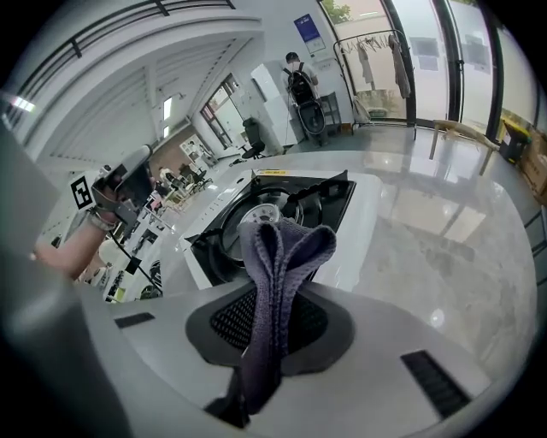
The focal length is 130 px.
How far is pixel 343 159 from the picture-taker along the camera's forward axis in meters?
0.331

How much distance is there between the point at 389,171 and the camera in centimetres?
22.8

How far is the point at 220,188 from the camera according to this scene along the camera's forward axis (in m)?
0.596

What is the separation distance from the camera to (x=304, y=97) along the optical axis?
1.373 meters

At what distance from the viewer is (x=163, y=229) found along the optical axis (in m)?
1.652

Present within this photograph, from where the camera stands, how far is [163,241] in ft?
1.712

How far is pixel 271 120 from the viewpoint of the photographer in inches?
91.63

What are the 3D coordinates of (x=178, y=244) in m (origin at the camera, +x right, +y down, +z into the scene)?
(-0.379, 0.117, 0.437)

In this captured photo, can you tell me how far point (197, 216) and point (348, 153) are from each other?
0.613 metres

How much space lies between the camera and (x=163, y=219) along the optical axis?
2.114 metres

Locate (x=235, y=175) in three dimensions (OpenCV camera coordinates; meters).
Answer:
(-0.192, -0.194, 0.617)

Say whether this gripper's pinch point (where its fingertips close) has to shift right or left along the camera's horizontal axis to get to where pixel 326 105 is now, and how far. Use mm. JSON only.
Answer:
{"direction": "right", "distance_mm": 841}

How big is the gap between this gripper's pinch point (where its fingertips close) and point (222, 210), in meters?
0.191

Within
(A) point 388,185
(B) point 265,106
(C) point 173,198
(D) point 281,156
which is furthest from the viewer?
(C) point 173,198

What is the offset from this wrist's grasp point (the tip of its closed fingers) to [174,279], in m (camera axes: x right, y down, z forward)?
(-0.294, 0.143, 0.205)

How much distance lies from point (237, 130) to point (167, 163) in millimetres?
3367

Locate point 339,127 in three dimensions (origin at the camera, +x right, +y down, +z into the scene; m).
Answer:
(1.188, -1.568, 1.934)

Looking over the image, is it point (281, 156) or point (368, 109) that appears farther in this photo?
point (368, 109)

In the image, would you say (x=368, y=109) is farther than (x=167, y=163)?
No

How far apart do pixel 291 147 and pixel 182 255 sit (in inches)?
104.12

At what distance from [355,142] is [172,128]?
251.82 inches

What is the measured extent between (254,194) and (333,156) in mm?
288

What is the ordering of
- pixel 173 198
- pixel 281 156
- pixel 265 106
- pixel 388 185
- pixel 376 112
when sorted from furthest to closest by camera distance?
pixel 173 198
pixel 265 106
pixel 376 112
pixel 281 156
pixel 388 185

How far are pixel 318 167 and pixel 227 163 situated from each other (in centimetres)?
514.3

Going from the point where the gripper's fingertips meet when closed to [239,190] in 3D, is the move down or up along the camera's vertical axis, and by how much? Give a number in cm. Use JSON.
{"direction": "up", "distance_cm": 10.7}

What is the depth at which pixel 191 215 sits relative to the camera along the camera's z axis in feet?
1.817

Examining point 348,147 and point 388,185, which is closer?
point 388,185
